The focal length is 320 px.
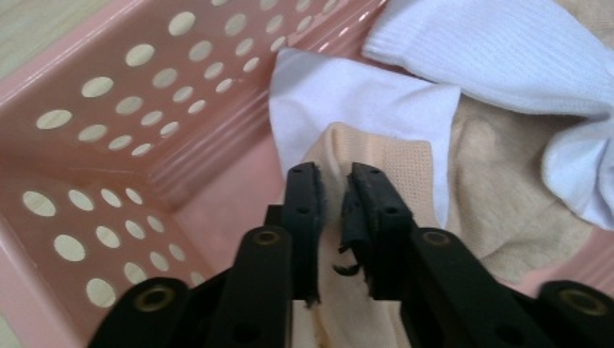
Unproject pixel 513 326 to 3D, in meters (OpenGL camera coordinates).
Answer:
(0.032, -0.023, -0.048)

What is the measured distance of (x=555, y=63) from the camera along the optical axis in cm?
14.0

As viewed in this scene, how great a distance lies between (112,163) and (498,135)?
0.17m

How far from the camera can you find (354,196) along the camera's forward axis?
0.298 ft

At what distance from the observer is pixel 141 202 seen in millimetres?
135

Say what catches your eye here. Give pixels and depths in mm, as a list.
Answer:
- beige cloth (377,163): 101 mm

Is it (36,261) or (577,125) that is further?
(577,125)

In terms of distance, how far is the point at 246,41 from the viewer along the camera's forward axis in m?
0.12

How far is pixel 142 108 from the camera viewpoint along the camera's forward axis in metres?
0.11

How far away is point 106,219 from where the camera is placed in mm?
108

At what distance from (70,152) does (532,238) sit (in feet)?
0.61

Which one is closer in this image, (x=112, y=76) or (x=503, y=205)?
(x=112, y=76)

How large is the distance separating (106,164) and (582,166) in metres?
0.20

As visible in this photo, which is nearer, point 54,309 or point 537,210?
point 54,309

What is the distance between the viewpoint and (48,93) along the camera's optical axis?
0.08m

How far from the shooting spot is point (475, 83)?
0.14 metres

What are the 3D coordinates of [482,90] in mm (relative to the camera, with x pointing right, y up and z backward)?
(76, 36, -135)

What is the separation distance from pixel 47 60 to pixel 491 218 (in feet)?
0.53
